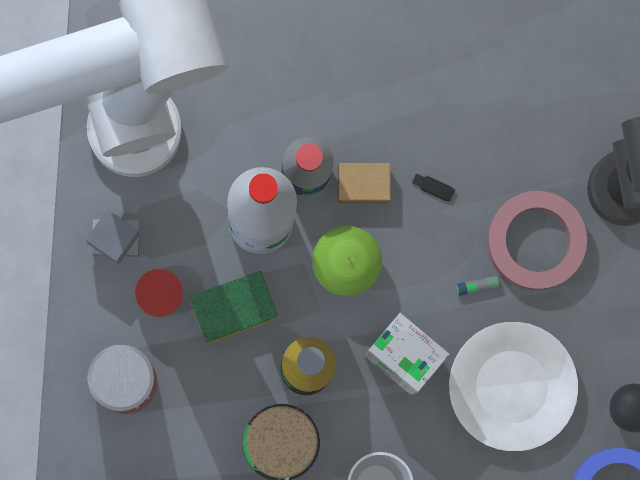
3D distance between the plate at (513, 386) and the plug at (434, 187): 25 centimeters
the plug at (434, 187) z distance from camera: 265 centimeters
sensor-to-can at (122, 379) distance: 251 centimeters
the plate at (513, 386) distance from viewpoint: 263 centimeters
